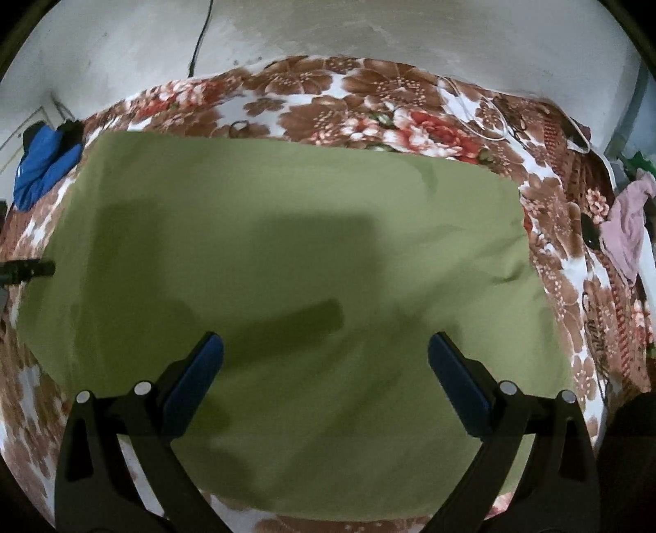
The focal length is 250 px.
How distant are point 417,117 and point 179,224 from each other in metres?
0.444

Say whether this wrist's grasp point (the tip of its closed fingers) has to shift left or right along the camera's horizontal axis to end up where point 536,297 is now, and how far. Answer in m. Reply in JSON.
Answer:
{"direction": "right", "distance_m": 0.236}

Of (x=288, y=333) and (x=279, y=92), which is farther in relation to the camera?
(x=279, y=92)

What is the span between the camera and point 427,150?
0.382 m

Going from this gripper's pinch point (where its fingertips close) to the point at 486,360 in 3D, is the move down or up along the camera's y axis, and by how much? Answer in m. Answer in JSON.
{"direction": "down", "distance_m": 0.049}

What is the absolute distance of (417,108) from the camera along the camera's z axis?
409 millimetres

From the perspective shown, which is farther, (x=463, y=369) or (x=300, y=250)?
(x=300, y=250)

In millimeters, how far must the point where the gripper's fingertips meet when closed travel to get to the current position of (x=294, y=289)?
67

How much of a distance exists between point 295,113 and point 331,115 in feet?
0.218

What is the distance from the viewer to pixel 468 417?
71 millimetres

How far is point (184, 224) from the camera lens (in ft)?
0.661

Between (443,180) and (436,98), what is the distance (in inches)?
12.94

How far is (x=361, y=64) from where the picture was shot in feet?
1.349

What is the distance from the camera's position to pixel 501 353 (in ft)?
0.608

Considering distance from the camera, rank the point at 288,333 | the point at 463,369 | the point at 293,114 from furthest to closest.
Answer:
the point at 293,114 → the point at 288,333 → the point at 463,369

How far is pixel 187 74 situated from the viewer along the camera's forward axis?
46.7 cm

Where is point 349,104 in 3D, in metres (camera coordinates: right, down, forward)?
(0.044, -0.316, 0.420)

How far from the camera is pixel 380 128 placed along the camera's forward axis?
15.58 inches

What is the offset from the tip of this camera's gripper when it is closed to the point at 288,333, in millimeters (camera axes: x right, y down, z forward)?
(-29, 12, 46)

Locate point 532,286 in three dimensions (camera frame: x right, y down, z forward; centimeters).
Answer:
(23.4, 2.3, 21.8)

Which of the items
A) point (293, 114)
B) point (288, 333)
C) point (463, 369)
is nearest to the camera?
point (463, 369)

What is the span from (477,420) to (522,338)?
19.4 centimetres

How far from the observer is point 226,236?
200mm

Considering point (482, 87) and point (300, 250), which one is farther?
point (482, 87)

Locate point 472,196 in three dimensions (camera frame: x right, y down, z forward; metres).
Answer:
(0.166, -0.080, 0.248)

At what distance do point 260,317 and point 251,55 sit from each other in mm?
645

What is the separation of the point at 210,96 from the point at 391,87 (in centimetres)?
41.4
